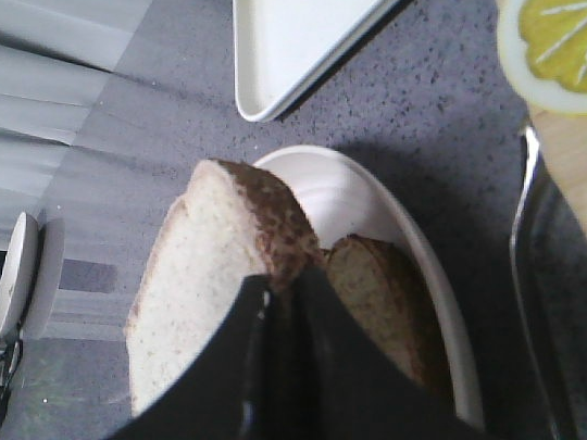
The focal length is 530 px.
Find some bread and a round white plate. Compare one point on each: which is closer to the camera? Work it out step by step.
Bread: at (237, 225), depth ≈ 13.1 cm
Round white plate: at (20, 260), depth ≈ 90.0 cm
Comparison: 13.1 < 90.0
Answer: bread
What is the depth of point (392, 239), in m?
0.18
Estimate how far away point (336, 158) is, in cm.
18.8
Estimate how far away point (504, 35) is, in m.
0.15
